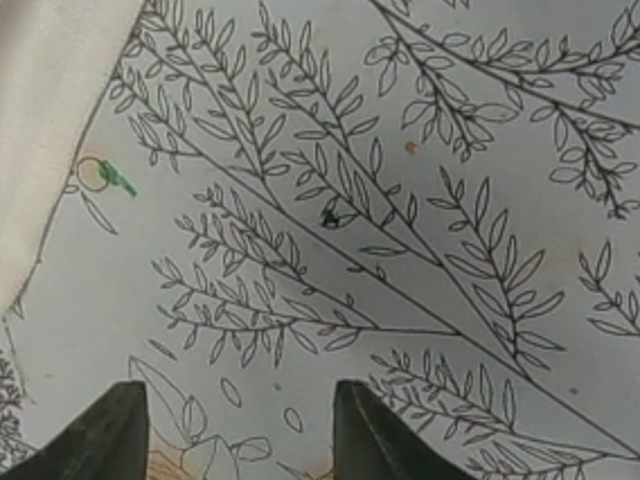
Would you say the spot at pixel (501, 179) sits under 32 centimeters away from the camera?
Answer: Yes
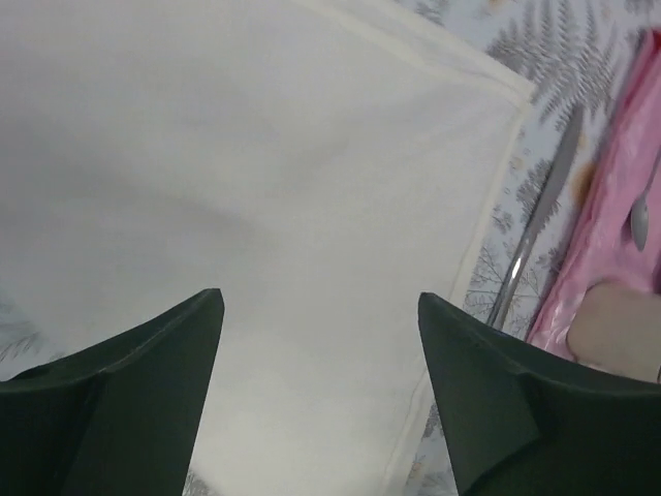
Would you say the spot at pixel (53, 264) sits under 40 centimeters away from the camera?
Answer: Yes
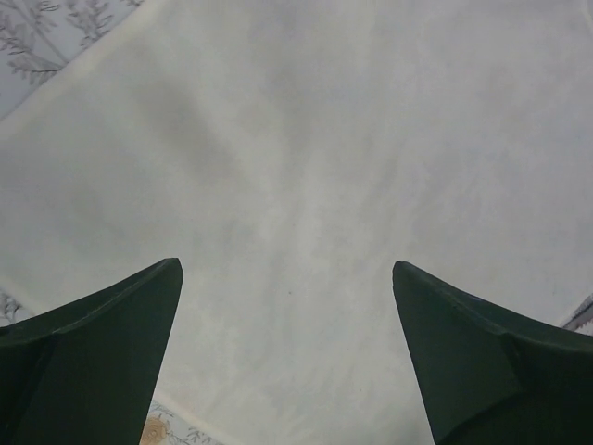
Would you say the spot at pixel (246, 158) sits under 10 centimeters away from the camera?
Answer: No
